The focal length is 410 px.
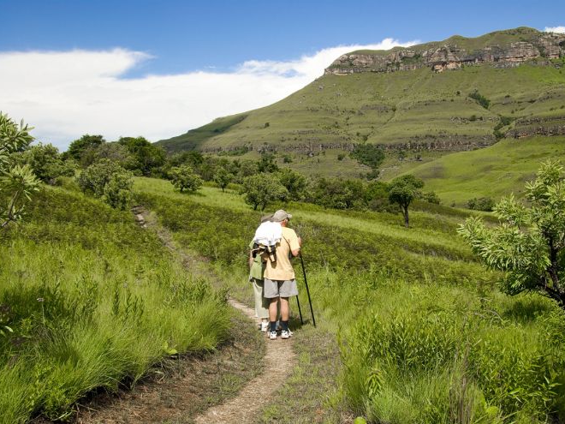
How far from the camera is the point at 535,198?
6843 mm

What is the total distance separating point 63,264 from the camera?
7833mm

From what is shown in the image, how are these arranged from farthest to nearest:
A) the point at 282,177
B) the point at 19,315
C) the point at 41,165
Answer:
the point at 282,177
the point at 41,165
the point at 19,315

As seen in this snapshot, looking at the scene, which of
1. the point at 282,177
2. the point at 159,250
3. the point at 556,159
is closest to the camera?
the point at 556,159

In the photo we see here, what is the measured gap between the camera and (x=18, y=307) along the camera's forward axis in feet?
15.3

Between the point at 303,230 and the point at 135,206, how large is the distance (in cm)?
1528

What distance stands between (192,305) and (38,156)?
53.2 metres

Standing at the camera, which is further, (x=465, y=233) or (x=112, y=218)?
(x=112, y=218)

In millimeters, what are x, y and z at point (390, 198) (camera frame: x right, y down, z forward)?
(15721, -1977, 59682)

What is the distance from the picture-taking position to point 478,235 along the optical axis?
7.17 metres

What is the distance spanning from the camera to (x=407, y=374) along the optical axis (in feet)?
12.8

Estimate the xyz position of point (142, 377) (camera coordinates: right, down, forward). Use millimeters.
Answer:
(-1585, 1872, 4688)

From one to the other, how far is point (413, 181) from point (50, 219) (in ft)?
165

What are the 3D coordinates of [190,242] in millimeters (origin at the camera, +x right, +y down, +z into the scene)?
(-4686, 1574, 21066)

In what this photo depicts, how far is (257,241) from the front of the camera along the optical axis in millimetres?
7384

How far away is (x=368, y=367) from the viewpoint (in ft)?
13.0

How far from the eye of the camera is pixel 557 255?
6974 mm

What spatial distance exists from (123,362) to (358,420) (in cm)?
256

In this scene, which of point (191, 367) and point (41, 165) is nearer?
point (191, 367)

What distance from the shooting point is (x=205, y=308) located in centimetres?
612

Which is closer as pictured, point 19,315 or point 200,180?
point 19,315

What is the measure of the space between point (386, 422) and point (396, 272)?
14.5m

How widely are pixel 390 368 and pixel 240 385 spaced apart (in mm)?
2032
